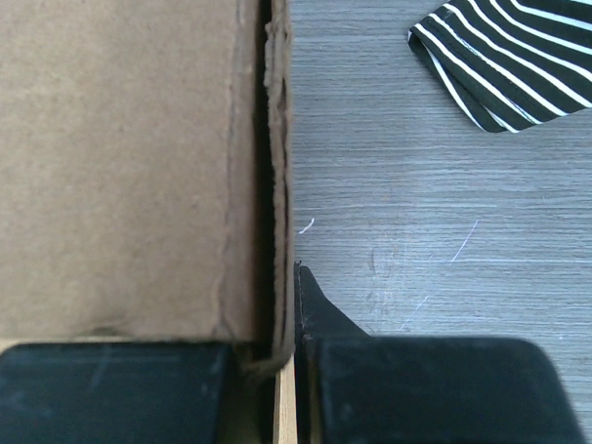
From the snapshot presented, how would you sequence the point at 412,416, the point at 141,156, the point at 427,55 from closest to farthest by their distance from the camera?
the point at 412,416
the point at 141,156
the point at 427,55

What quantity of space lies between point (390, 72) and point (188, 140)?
0.605ft

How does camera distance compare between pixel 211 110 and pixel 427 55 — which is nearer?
pixel 211 110

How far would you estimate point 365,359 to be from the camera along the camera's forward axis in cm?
3.4

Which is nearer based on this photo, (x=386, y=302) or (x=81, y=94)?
(x=81, y=94)

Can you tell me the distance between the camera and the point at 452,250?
8.88 inches

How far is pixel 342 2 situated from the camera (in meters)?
0.215

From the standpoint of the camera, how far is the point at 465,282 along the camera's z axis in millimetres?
227

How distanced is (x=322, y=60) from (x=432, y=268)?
136 mm

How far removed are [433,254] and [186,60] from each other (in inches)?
7.62

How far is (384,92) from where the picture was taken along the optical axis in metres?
0.219

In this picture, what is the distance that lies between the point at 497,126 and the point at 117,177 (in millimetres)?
205

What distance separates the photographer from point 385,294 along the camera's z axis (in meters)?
0.228

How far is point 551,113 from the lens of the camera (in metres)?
0.197

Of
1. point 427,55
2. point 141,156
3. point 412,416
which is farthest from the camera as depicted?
point 427,55

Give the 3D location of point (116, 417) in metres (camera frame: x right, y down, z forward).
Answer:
(-0.015, 0.016, 0.031)

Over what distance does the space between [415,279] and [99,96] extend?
0.658 ft

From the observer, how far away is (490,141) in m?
0.220

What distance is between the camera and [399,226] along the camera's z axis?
22.5 cm

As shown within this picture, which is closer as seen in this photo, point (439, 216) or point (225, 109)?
point (225, 109)

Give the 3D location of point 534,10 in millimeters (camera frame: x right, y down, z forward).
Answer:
(124, -110, 199)

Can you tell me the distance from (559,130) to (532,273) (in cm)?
8.4

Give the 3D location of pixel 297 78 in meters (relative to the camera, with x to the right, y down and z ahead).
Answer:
(0.001, -0.082, 0.218)
